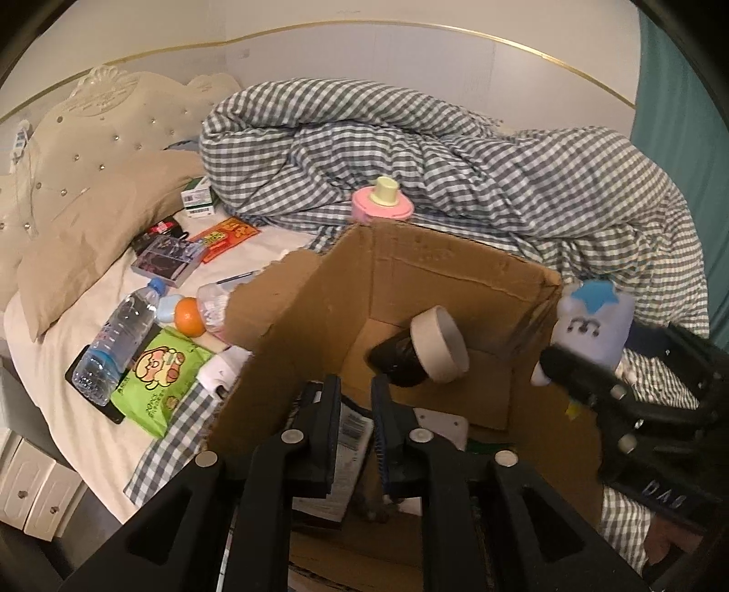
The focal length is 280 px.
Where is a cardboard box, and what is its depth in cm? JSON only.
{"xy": [310, 317], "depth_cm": 22.0}
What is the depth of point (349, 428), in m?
0.228
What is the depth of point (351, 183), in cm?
45.6
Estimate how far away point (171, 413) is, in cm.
25.7
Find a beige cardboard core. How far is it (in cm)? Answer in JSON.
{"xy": [438, 344], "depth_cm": 25.6}
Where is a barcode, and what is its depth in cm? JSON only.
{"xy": [353, 426], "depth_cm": 23.1}
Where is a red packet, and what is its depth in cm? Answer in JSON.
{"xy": [231, 231], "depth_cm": 52.1}
